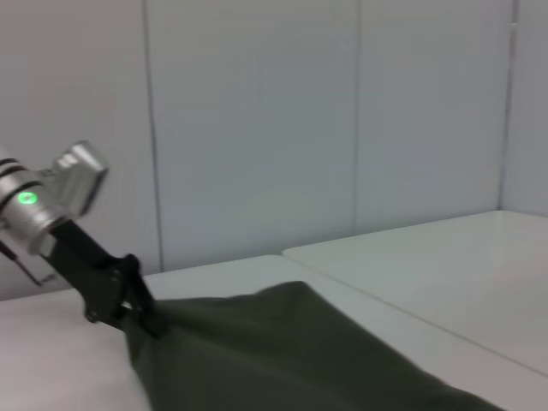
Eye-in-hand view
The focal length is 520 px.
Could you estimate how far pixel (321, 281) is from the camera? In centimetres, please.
Pixel (321, 281) sits 75.5 centimetres from the camera.
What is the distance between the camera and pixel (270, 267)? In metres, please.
Pixel (270, 267) sits 0.821 metres from the camera.
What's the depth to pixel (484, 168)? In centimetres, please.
Along the camera's viewing axis, pixel (484, 168) is 118.0 centimetres out.
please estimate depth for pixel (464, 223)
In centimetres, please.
The camera sees pixel (464, 223) at a depth of 110.8 centimetres.
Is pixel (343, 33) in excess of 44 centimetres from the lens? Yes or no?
yes
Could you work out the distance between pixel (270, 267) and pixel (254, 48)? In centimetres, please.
The distance from pixel (270, 267) to pixel (254, 48) is 35.4 centimetres.
